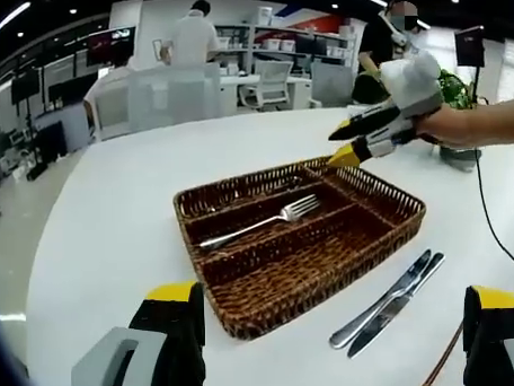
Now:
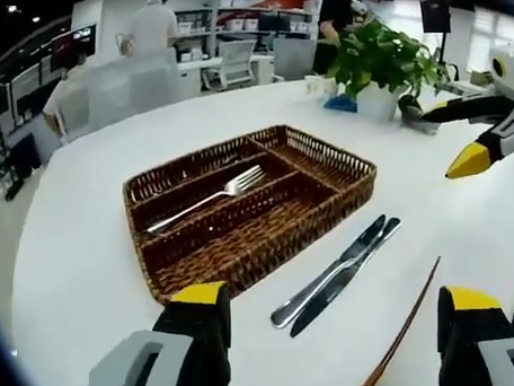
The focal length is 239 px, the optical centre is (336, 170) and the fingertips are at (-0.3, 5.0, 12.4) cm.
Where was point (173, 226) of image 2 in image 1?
[229, 245]
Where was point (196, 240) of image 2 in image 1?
[255, 262]
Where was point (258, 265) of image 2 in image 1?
[320, 291]
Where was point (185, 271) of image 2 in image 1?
[242, 290]
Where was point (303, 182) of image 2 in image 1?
[359, 214]
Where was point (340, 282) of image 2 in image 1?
[392, 309]
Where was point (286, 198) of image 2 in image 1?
[341, 228]
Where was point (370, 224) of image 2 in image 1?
[417, 257]
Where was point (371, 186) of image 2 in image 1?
[419, 223]
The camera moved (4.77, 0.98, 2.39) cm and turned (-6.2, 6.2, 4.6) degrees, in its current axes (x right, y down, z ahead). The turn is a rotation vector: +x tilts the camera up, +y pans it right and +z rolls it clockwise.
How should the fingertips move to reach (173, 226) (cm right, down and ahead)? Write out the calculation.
In image 1: (229, 245)
Lens distortion: too large to triangulate
Depth ≈ 26.7 cm
Right of the camera ≈ -22.7 cm
Down from the camera ≈ 7.7 cm
Offset = (right, down, depth) - fingertips = (-22.7, 7.7, 26.7) - (-0.3, 5.0, 12.4) = (-22.4, 2.7, 14.3) cm
Between the fingers? no
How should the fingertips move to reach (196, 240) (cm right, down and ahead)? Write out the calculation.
In image 1: (255, 262)
Lens distortion: too large to triangulate
Depth ≈ 24.2 cm
Right of the camera ≈ -16.8 cm
Down from the camera ≈ 8.4 cm
Offset = (right, down, depth) - fingertips = (-16.8, 8.4, 24.2) - (-0.3, 5.0, 12.4) = (-16.5, 3.4, 11.8) cm
Between the fingers? no
